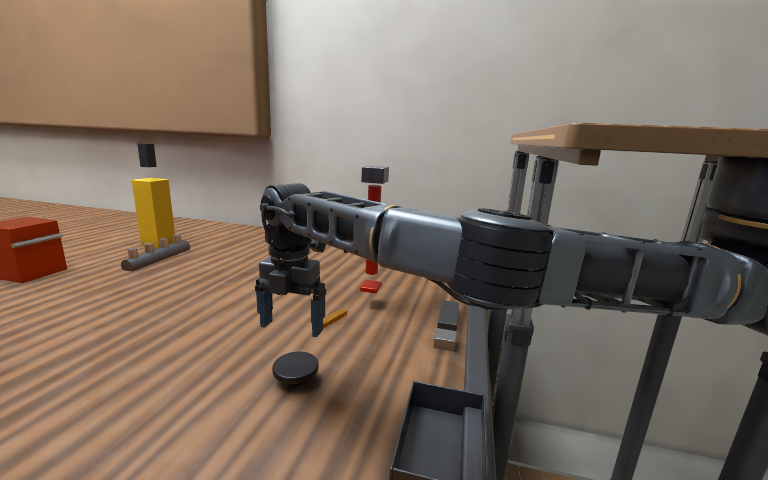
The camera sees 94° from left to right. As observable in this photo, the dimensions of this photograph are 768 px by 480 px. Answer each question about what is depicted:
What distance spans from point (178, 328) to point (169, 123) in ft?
4.359

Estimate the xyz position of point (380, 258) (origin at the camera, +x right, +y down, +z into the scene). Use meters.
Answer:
(-0.004, 0.022, 0.420)

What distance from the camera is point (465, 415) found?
0.614m

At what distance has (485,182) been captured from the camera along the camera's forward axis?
63.28 inches

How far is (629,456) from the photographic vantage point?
4.114 feet

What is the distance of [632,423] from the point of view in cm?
123.0

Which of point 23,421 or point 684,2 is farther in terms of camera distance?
point 684,2

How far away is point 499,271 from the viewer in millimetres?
356

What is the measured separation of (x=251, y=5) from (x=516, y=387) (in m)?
1.769

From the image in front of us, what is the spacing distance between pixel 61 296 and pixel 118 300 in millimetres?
168

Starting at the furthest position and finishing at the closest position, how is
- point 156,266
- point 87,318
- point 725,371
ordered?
point 725,371, point 156,266, point 87,318

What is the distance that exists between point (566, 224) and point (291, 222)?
1394mm

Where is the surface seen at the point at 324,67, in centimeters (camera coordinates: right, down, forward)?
(-27.4, -79.5, 164.7)

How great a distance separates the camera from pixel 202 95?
1699 millimetres

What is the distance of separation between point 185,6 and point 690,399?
114.50 inches

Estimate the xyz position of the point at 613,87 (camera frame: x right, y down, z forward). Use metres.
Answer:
(0.900, -0.598, 1.401)

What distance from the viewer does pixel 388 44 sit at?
155.6cm

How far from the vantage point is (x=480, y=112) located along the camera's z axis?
60.56 inches

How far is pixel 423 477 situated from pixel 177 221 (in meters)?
1.864

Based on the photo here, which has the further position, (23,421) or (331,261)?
(331,261)

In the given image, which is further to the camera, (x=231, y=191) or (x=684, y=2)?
(x=231, y=191)

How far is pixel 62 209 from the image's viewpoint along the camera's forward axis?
6.630ft

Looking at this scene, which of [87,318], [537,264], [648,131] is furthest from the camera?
[87,318]
